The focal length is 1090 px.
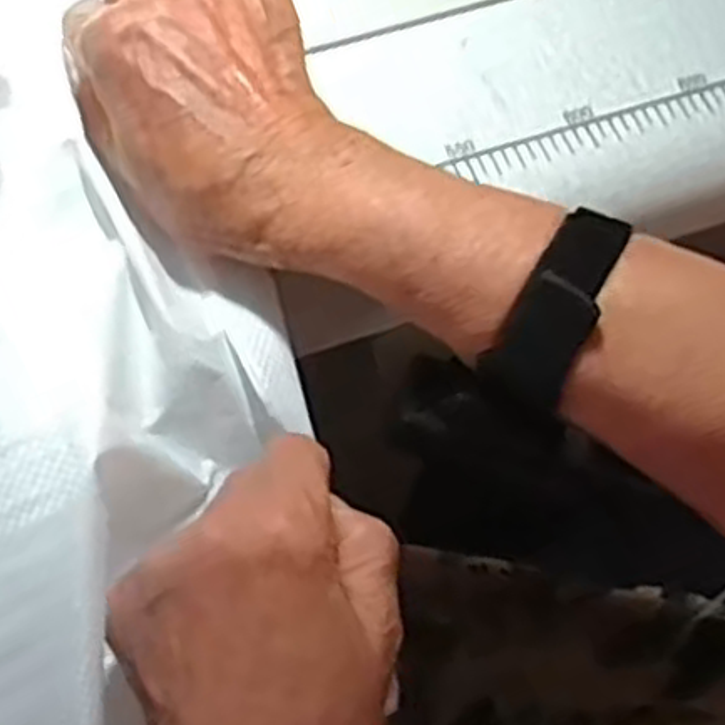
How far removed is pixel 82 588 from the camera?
313mm

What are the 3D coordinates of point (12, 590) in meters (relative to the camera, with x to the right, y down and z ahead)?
(-0.100, 0.065, 0.305)

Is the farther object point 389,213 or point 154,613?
point 389,213

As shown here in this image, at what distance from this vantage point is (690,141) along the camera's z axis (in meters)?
0.43

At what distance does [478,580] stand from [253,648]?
249 millimetres

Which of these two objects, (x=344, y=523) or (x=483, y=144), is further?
(x=483, y=144)

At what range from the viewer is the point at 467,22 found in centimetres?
44.8

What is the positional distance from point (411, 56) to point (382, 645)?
23.7 cm

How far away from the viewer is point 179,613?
11.94 inches

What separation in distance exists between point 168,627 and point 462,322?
0.13 metres

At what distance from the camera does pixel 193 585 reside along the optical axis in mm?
303

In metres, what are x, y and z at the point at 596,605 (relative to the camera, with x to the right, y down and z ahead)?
(0.108, 0.113, 0.509)

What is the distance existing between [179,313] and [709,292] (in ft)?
0.56

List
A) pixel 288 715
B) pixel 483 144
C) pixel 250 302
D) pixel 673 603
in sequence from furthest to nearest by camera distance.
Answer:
pixel 673 603 > pixel 483 144 > pixel 250 302 > pixel 288 715

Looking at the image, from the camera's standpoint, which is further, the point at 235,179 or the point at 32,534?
the point at 235,179

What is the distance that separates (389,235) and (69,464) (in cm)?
12.0

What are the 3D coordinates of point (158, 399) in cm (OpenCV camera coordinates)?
(-7.0, 1.3, 37.1)

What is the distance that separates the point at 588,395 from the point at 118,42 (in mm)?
186

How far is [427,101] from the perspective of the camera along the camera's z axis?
0.43 metres

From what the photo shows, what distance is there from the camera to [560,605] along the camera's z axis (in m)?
0.51

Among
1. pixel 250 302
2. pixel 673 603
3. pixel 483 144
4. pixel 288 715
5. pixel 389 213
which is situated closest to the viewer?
pixel 288 715

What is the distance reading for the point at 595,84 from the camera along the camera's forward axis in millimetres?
435

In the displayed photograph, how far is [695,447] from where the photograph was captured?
32.8 centimetres
